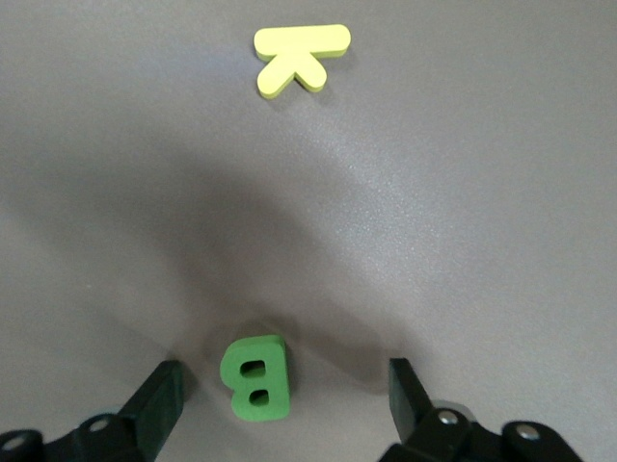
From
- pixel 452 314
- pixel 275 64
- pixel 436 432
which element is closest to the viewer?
pixel 436 432

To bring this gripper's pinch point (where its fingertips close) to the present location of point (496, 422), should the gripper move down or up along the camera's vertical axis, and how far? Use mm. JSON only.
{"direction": "down", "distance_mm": 20}

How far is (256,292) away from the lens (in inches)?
5.62

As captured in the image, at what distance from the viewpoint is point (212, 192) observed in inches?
5.42

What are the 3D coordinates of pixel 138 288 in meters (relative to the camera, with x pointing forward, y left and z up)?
(0.139, 0.065, -0.021)

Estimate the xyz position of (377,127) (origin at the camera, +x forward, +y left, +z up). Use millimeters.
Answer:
(139, -25, 39)

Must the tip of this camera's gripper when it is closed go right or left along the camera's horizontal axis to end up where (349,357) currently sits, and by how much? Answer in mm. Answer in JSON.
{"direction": "right", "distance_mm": 26}

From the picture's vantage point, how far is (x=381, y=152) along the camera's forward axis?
5.53 inches

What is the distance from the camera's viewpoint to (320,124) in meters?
0.138

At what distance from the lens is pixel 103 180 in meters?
0.134

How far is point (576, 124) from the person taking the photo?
144 mm

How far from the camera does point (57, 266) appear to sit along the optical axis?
136 mm

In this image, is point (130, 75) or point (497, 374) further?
point (497, 374)

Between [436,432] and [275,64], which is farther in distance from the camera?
[275,64]

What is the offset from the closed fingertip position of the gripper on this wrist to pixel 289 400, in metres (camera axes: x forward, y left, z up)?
(-0.016, -0.003, -0.007)

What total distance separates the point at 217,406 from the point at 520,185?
5.82 inches

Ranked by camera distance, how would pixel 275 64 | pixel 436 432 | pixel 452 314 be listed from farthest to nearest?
1. pixel 452 314
2. pixel 275 64
3. pixel 436 432

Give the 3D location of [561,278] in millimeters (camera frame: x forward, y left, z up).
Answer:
(151, -102, -19)

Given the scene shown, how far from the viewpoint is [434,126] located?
0.141 m

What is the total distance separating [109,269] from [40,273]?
2.5 centimetres

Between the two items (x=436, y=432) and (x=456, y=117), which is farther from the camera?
(x=456, y=117)

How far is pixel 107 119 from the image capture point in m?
0.132

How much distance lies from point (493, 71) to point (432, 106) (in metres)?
0.027

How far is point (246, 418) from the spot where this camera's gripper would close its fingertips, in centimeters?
3.0

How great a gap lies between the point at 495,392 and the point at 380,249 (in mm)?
79

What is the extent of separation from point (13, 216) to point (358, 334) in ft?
0.444

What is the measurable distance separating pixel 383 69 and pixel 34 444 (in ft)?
0.518
